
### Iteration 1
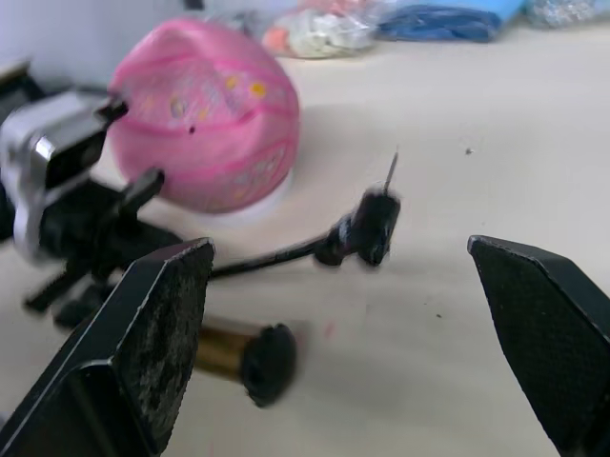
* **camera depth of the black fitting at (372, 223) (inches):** 5.7
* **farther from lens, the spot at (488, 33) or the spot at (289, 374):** spot at (488, 33)
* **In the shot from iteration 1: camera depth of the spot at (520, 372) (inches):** 3.1
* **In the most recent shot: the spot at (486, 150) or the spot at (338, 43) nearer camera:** spot at (486, 150)

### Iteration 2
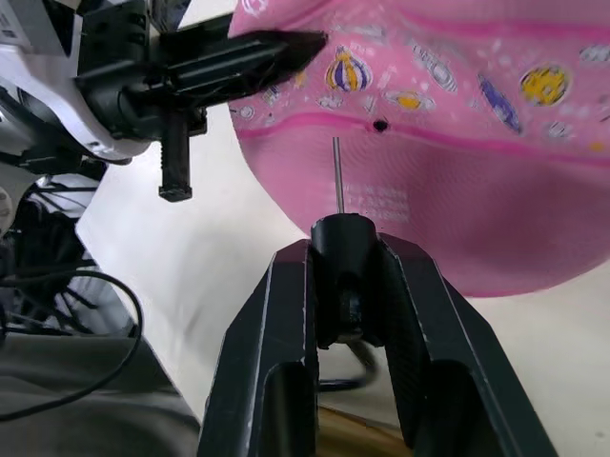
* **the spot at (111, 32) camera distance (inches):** 6.3

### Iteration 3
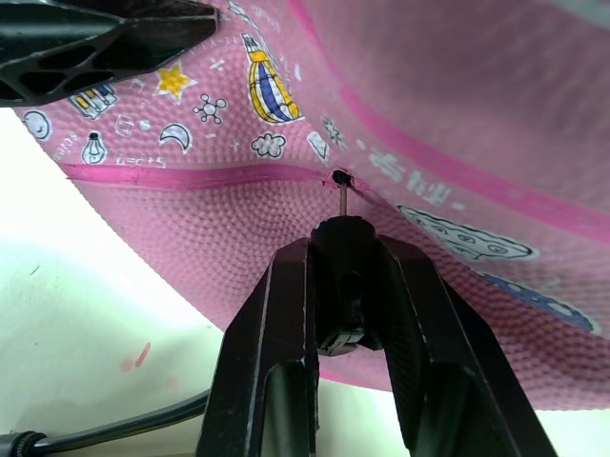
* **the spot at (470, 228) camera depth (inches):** 2.7
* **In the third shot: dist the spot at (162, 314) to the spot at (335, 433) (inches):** 4.5
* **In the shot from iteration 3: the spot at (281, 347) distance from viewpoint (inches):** 2.4
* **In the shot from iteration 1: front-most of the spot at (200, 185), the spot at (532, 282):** spot at (532, 282)
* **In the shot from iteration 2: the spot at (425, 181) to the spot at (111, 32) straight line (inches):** 5.9
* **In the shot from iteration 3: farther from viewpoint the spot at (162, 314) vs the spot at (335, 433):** spot at (162, 314)
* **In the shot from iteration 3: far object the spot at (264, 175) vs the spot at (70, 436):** spot at (70, 436)
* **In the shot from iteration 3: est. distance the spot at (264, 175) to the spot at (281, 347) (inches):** 2.4
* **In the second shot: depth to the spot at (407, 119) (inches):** 5.9
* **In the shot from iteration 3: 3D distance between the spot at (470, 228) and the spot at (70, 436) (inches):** 9.6
